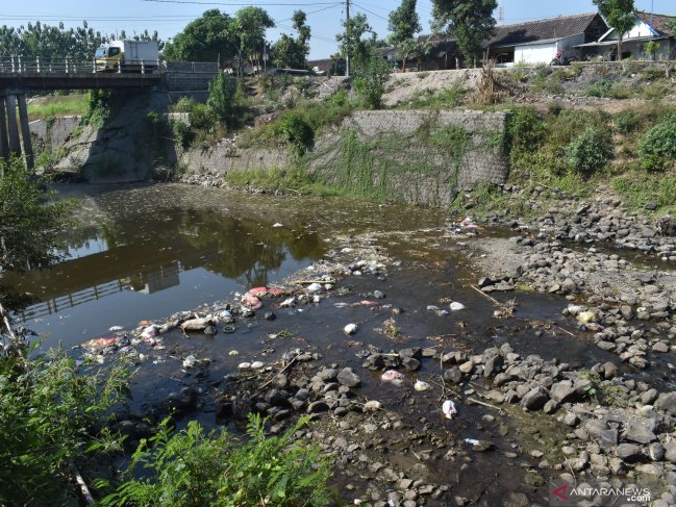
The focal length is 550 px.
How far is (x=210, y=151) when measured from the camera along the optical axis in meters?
24.6

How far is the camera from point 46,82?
24.2 meters

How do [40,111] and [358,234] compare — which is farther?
[40,111]

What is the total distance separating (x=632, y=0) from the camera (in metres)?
22.0

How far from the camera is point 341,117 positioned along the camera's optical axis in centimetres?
2090

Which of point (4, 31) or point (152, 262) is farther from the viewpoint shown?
point (4, 31)

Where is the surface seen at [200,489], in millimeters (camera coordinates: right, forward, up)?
(-786, 3114, -1350)

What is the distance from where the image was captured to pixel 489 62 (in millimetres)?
19503

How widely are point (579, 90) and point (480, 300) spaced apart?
1312 cm

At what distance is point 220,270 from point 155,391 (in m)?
5.71

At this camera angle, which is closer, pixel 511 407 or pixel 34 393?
pixel 34 393

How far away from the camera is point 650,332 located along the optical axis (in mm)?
8398

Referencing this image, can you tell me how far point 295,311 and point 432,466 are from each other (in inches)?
180

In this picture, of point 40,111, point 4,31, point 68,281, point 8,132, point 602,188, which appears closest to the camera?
point 68,281

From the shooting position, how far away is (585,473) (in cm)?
538

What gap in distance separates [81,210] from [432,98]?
13774 millimetres

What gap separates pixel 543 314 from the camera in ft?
30.3

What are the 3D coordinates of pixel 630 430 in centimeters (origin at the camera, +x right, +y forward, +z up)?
(304, 578, -184)

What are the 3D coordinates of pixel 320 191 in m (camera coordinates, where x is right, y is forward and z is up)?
(-0.65, 20.08, 2.29)

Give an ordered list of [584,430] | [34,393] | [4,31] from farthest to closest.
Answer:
[4,31] → [584,430] → [34,393]

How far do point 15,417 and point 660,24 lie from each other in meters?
28.1

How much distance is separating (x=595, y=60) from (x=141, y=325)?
20.2m

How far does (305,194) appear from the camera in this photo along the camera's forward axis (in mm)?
20335
